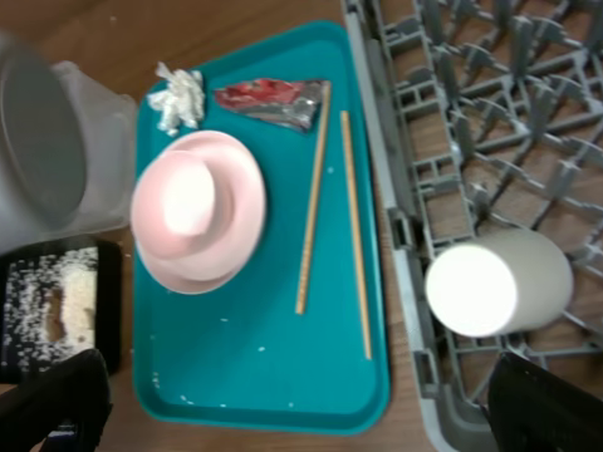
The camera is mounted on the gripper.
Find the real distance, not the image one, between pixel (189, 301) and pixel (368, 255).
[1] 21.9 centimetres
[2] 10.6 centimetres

1

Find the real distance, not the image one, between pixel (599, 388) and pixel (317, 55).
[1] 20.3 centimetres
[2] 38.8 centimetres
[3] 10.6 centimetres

2

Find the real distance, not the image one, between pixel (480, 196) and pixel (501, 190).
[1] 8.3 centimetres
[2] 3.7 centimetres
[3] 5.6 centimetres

1

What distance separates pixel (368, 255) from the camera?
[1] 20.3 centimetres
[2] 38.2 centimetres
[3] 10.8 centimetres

2

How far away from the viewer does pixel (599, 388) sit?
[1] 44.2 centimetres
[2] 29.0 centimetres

2

